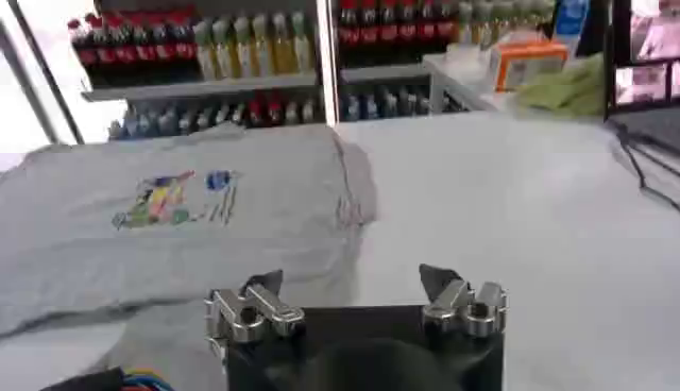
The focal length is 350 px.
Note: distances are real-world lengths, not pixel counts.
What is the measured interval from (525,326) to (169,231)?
0.373 metres

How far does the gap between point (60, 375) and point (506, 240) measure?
0.420 m

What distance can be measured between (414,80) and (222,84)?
786mm

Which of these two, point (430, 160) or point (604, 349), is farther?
point (430, 160)

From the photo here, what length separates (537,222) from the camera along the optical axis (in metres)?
0.397

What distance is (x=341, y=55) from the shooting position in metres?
1.325

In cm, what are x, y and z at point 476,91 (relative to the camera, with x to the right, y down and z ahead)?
(30.0, -25.0, 79.4)

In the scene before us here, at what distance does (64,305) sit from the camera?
32.0cm

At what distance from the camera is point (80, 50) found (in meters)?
1.251

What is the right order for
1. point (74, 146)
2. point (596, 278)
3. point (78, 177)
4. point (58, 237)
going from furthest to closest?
point (74, 146) → point (78, 177) → point (58, 237) → point (596, 278)

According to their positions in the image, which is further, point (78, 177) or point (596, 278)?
point (78, 177)

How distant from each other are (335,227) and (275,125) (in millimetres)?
1117

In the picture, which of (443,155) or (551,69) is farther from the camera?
(551,69)

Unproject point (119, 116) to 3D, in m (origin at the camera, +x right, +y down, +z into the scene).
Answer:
(-0.906, -0.347, 1.407)

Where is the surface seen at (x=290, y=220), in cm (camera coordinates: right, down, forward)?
(-6.3, 2.1, 41.2)

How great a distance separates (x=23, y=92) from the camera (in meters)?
1.824

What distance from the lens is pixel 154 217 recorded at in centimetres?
42.4

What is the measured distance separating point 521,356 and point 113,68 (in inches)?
61.34

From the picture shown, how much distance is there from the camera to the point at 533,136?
58.4 centimetres

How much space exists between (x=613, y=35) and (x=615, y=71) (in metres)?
0.060

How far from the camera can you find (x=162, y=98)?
1.451 meters

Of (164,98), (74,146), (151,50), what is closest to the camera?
(74,146)

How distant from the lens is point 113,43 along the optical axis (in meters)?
1.252
